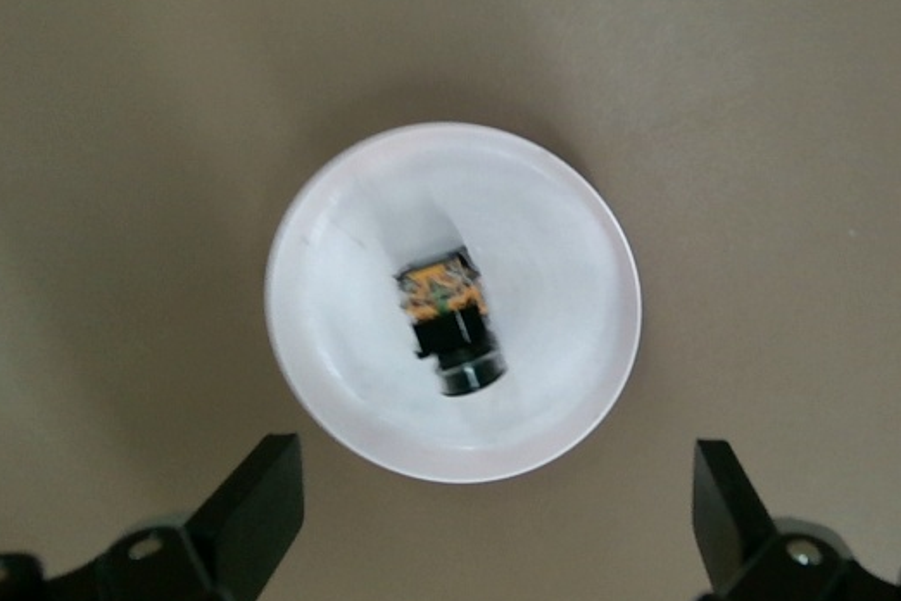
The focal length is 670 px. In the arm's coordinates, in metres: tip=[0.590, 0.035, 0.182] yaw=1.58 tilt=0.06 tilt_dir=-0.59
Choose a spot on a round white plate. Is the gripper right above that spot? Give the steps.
Round white plate: at (415, 192)
Going straight down, the gripper lands at: (534, 273)
Offset right in the picture ≈ -0.059 m
Offset up in the picture ≈ 0.041 m
Picture right, in the arm's axes = (cos(yaw), sin(yaw)) = (cos(1.58), sin(1.58)) = (-0.009, 1.000)
Picture up, in the arm's axes = (-sin(yaw), cos(yaw)) = (-1.000, -0.009)
Move = offset right × picture right + offset up × picture up = -0.059 × (-0.009, 1.000) + 0.041 × (-1.000, -0.009) = (-0.040, -0.059) m
New position = tip + move = (0.590, 0.035) + (-0.040, -0.059) = (0.550, -0.024) m
Distance to move = √((-0.040)² + (-0.059)²) = 0.071 m
Lined up (within 0.02 m)? 0.071 ≥ 0.02, so no
